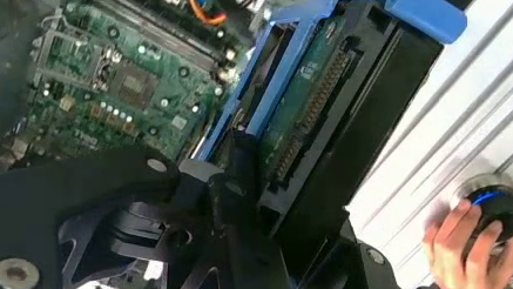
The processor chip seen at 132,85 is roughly 4 centimeters across.
